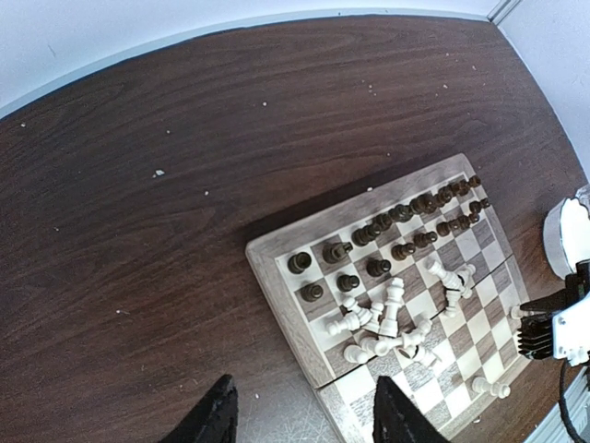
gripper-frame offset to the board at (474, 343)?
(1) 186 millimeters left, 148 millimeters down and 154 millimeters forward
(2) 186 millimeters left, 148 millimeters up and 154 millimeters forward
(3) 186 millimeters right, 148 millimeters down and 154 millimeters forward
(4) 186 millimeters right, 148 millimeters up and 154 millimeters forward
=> (3)
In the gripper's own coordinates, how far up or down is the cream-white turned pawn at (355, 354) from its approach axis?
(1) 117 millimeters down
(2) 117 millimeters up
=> (1)
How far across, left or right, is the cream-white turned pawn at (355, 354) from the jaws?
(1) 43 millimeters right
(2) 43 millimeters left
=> (1)
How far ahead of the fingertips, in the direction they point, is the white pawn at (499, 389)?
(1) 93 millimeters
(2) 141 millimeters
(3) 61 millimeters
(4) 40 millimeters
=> (1)
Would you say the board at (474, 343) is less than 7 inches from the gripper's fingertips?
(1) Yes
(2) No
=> (2)
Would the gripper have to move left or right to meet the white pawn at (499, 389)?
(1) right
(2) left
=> (1)
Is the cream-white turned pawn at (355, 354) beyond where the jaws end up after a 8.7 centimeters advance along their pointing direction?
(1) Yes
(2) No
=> (1)
